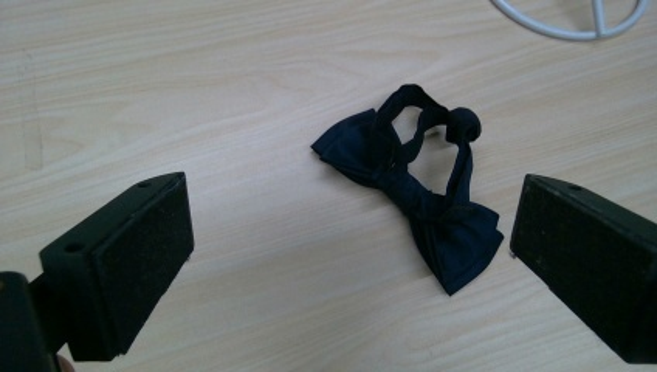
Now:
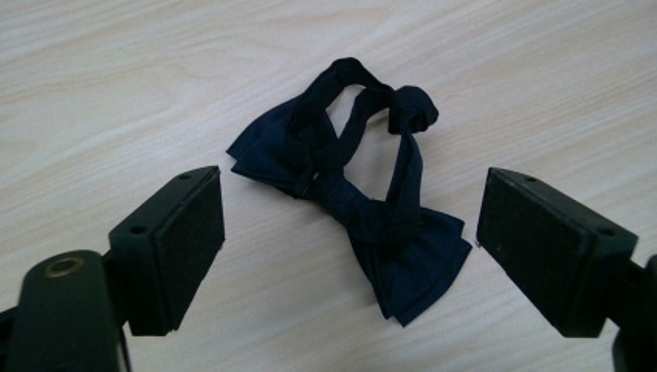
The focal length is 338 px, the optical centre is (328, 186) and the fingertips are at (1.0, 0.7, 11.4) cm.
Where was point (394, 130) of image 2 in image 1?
[450, 139]
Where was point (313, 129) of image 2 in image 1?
[383, 135]
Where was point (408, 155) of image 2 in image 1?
[465, 158]
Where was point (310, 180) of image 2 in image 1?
[384, 171]
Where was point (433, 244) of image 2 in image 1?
[476, 230]
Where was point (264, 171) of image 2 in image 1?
[345, 162]
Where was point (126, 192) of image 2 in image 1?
[225, 171]
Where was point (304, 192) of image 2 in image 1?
[379, 180]
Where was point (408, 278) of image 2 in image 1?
[456, 254]
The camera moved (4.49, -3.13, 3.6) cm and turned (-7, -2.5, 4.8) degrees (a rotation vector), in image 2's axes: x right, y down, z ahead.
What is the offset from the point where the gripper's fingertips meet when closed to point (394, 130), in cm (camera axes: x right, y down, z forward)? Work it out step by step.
Same point in image 1: (450, 139)
Lens distortion: small
With the camera's turn undone = (450, 139) rotated by (7, 2.5, -4.8) degrees = (464, 84)
Parallax in x = 464 - 394 = 70 px
Pixels from centre = 464 - 328 = 136 px
Depth = (focal length * move right - pixels from centre * move ahead) / parallax = (338 * 4.49 - 136 * 3.6) / 70 = (1517.62 - 489.6) / 70 = 1028.02 / 70 = 14.7 cm
Right of the camera = (x - centre x) * depth / focal length = (394 - 328) * 14.7 / 338 = 2.9 cm
Down from the camera = (y - centre y) * depth / focal length = (130 - 186) * 14.7 / 338 = -2.4 cm
Offset = (right, down, depth) - fingertips = (2.9, -2.4, 14.7) - (1.0, 0.7, 11.4) = (1.9, -3.1, 3.3) cm
Between the fingers? no
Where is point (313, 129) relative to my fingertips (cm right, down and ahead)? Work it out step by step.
Same point in image 1: (383, 135)
Lens distortion: small
With the camera's turn undone = (383, 135) rotated by (7, 2.5, -4.8) degrees = (394, 86)
Parallax in x = 394 - 313 = 81 px
Pixels from centre = 394 - 328 = 66 px
Depth = (focal length * move right - pixels from centre * move ahead) / parallax = (338 * 4.49 - 66 * 3.6) / 81 = (1517.62 - 237.6) / 81 = 1280.02 / 81 = 15.8 cm
Right of the camera = (x - centre x) * depth / focal length = (313 - 328) * 15.8 / 338 = -0.7 cm
Down from the camera = (y - centre y) * depth / focal length = (129 - 186) * 15.8 / 338 = -2.7 cm
Offset = (right, down, depth) - fingertips = (-0.7, -2.7, 15.8) - (1.0, 0.7, 11.4) = (-1.7, -3.4, 4.4) cm
Between the fingers? no
